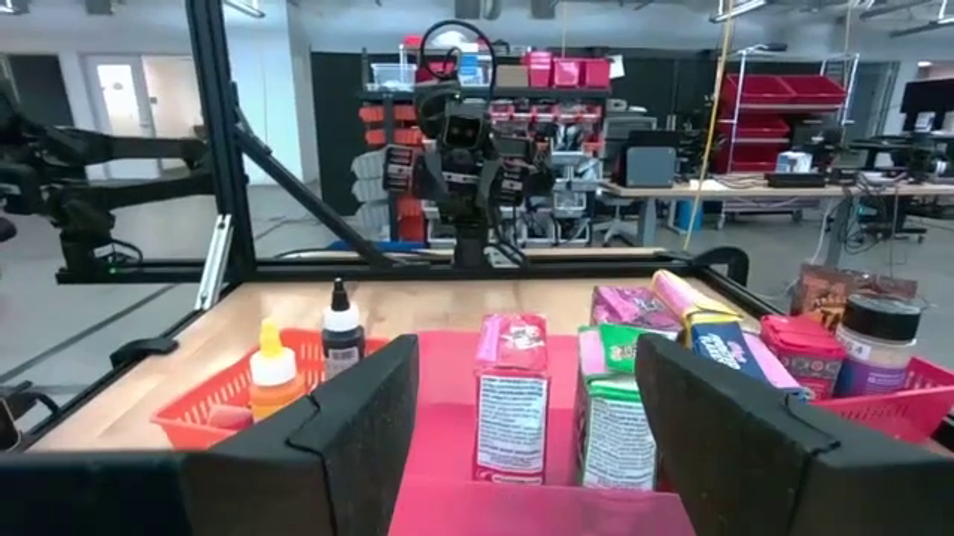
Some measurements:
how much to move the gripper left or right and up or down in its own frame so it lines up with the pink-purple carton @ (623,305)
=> right: 8.8 centimetres, down: 8.4 centimetres
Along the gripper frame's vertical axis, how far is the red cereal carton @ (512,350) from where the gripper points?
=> down: 7.9 centimetres
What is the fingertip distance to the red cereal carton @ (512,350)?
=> 15.9 centimetres
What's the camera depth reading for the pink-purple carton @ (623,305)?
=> 33.2 centimetres
